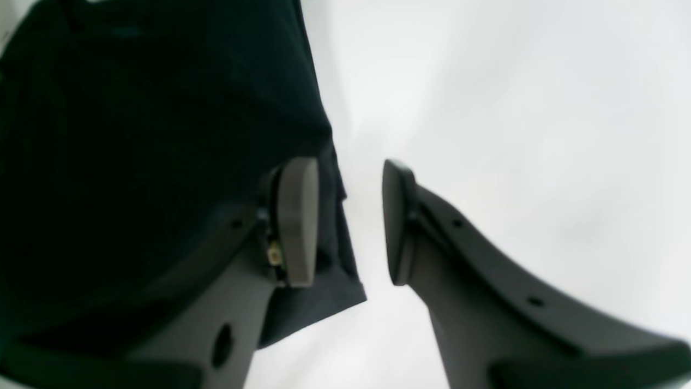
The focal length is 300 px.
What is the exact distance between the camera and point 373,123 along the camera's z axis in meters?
0.217

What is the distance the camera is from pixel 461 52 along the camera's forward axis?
0.215m

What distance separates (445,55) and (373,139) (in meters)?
0.080

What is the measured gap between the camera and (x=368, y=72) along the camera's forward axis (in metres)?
0.217

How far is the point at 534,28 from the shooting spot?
8.38 inches

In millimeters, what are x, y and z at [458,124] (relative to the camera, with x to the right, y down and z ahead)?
(81, -50, 215)

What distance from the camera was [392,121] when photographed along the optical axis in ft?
0.711

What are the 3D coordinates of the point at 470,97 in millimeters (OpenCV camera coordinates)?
(90, -69, 215)

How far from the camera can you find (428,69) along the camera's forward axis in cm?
21.6

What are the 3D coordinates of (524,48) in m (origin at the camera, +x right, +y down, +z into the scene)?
(0.129, -0.105, 0.213)

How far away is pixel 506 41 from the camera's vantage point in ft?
0.701

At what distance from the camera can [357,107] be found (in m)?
0.218

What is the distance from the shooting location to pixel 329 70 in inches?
8.59
